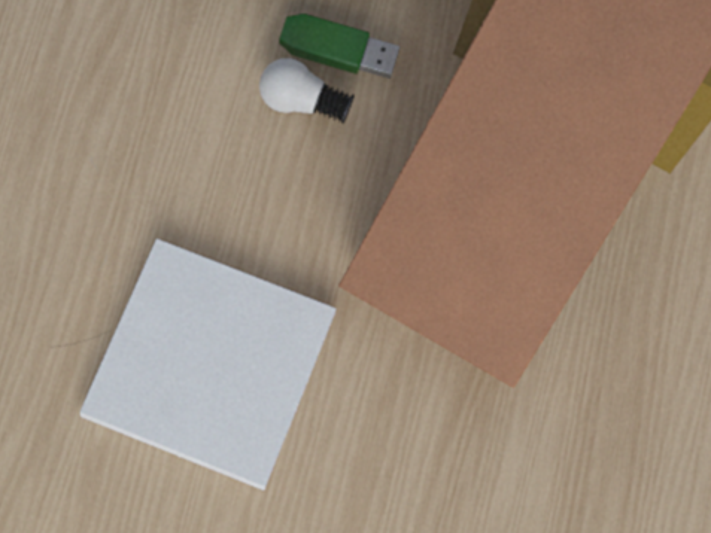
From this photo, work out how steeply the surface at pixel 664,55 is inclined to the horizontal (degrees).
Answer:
36 deg
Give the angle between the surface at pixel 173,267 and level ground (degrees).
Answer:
0 deg
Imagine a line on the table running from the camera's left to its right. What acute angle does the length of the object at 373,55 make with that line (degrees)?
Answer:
16 deg
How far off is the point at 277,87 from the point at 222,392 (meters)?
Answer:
0.11m
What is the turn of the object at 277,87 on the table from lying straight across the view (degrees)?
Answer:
21 deg
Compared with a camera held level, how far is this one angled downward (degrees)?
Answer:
71 deg
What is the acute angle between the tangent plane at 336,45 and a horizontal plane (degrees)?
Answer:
0 deg
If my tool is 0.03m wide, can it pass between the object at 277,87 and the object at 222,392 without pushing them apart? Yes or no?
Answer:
Yes
